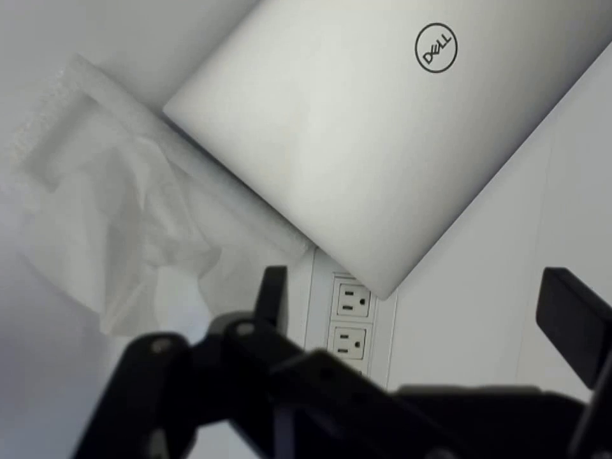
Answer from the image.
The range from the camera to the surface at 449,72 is 351 millimeters.
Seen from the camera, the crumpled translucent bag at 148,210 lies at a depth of 348 millimeters.
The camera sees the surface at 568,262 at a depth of 406 millimeters.
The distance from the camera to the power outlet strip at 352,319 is 391 millimeters.
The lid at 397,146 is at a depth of 352 millimeters.
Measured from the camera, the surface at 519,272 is 403 millimeters away.
